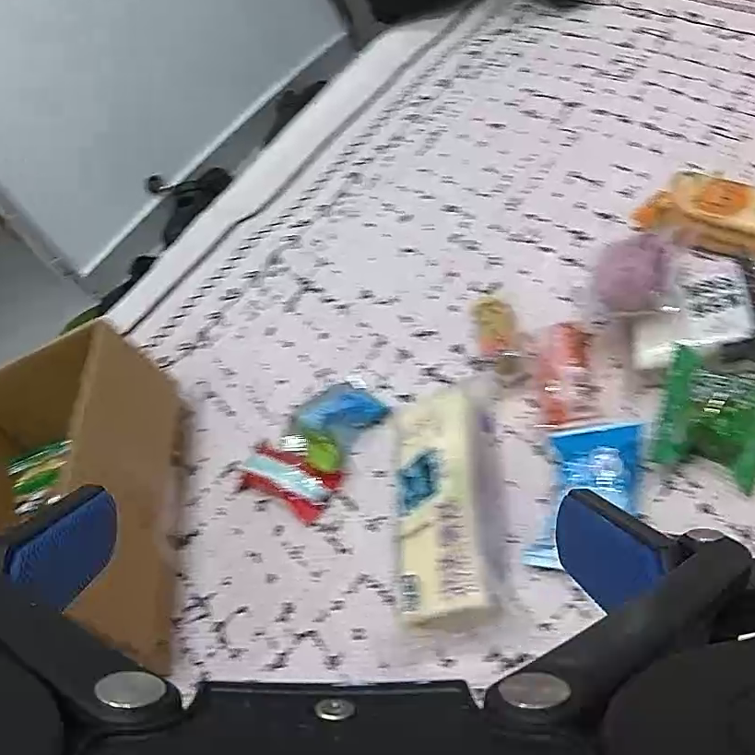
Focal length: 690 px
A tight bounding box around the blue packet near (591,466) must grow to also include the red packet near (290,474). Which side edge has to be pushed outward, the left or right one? Left
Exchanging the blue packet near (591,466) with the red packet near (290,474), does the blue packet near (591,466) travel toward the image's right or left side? Left
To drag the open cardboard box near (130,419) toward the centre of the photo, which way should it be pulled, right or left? Right
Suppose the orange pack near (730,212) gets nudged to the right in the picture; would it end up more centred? No
